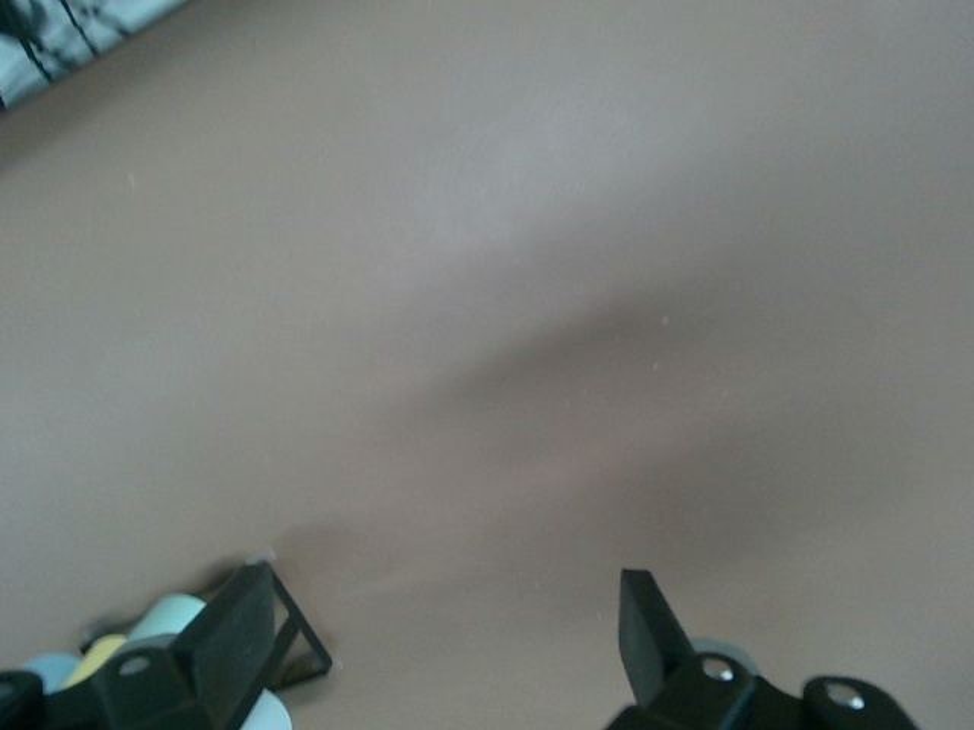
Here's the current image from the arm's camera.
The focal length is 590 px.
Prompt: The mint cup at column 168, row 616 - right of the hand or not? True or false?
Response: False.

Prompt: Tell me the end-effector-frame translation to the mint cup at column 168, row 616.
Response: Left by 242 mm / down by 172 mm / forward by 283 mm.

